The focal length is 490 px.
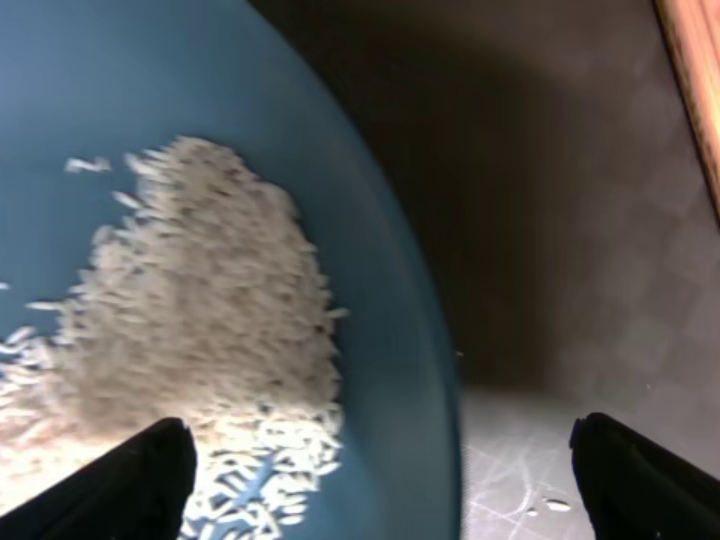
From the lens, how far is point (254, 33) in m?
0.073

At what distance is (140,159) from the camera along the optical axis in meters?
0.121

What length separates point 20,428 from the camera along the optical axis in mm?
125

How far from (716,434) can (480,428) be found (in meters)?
0.059

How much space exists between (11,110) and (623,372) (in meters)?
0.166

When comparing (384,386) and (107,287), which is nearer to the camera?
(384,386)

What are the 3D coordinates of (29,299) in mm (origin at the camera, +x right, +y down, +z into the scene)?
(-84, 7, 126)

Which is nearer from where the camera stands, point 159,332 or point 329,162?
point 329,162

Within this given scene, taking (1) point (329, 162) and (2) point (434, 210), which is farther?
(2) point (434, 210)

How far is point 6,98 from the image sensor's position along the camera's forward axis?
0.403 feet

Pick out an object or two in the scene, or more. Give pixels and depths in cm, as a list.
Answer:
- dish [122,75]: 11.5 cm

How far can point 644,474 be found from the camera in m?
0.068

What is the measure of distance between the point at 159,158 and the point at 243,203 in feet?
0.079

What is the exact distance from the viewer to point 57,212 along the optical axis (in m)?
0.125

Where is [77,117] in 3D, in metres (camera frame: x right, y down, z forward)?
(-0.070, -0.038, 0.122)

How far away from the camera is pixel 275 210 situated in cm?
11.4

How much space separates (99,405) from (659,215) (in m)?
0.145

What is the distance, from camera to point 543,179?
0.118m
